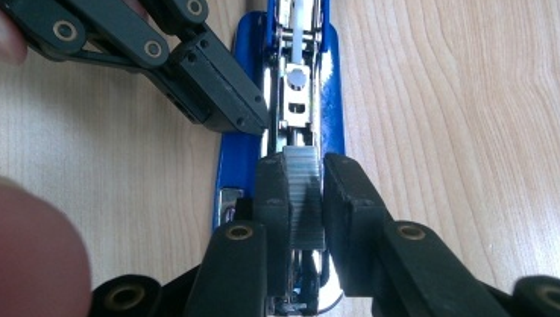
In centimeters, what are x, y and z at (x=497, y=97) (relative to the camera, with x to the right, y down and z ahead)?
(11.8, -3.3, 18.0)

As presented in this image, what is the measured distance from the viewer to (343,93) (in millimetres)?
165

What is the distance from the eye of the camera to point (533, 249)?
164mm

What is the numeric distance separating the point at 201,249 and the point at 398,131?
11.0 cm

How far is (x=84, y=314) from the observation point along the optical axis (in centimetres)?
5.2

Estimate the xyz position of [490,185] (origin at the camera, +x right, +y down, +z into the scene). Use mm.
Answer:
(108, 14, 168)

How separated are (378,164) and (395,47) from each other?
0.214 feet

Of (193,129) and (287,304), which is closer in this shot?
(287,304)

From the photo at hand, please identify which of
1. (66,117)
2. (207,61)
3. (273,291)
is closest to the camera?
(273,291)

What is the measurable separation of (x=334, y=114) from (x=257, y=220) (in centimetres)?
8.8

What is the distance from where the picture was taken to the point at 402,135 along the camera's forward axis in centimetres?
16.5

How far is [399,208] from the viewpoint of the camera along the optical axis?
157 mm

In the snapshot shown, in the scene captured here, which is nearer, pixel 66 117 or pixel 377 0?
pixel 66 117

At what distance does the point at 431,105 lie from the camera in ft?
0.564

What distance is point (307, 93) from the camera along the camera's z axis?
127 mm

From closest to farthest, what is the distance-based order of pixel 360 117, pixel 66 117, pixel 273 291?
1. pixel 273 291
2. pixel 66 117
3. pixel 360 117

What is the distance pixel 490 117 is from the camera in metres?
0.176

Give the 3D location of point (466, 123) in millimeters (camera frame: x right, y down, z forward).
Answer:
(98, -18, 173)

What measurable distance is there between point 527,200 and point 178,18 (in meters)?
0.185

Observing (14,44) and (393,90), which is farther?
(393,90)

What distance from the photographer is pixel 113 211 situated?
13.6 cm

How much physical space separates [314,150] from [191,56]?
1.93 inches

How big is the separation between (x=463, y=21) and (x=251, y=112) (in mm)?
146
